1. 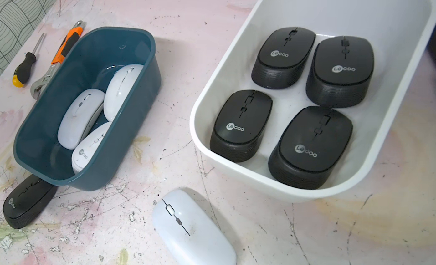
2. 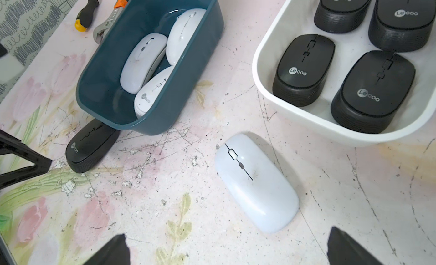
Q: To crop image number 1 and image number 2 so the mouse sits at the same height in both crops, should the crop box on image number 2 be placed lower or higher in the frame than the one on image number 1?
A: higher
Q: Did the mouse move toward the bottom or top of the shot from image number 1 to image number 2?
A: top
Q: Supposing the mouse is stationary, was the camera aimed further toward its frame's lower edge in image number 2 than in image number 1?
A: yes
